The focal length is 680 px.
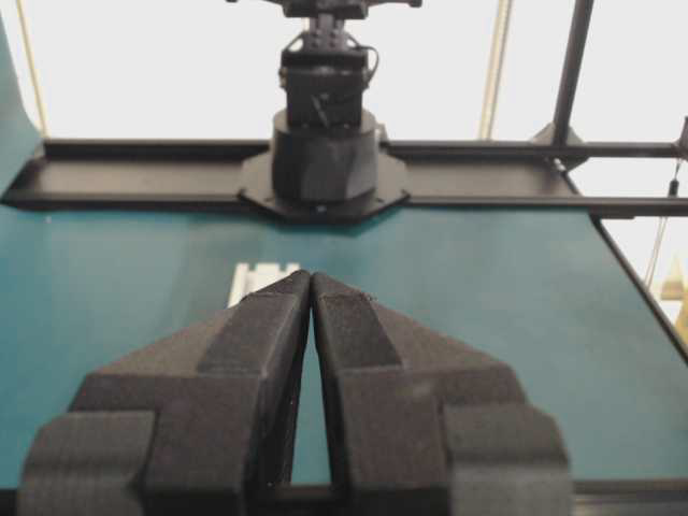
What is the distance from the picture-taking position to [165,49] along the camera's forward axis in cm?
117.4

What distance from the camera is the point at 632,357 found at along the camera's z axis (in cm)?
58.2

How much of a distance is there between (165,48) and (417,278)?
2.362ft

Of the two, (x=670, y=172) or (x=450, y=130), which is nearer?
(x=670, y=172)

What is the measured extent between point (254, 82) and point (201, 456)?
1.183 metres

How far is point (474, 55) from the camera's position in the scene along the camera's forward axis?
122.8cm

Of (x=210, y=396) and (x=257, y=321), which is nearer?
(x=210, y=396)

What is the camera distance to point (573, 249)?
73.9 centimetres

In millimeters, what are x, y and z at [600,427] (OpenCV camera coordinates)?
(201, 130, 510)

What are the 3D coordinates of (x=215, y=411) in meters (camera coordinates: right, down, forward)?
(-0.015, 0.020, 0.089)

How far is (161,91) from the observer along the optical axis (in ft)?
3.978

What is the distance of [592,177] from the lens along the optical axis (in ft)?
3.356

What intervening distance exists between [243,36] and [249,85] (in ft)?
0.285

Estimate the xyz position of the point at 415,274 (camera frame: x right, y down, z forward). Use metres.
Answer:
(0.084, 0.021, 0.692)

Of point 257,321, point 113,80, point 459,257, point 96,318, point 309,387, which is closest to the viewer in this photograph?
point 257,321

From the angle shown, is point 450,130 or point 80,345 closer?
point 80,345

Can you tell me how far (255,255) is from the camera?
72.2cm

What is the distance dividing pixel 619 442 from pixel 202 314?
1.189 feet

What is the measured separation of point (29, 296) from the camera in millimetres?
651

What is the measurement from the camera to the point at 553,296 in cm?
66.1

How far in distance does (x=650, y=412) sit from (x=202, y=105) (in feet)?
3.069

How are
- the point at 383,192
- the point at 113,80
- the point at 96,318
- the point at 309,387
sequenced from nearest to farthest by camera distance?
the point at 309,387
the point at 96,318
the point at 383,192
the point at 113,80

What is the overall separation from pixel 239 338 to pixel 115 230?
69.5 cm
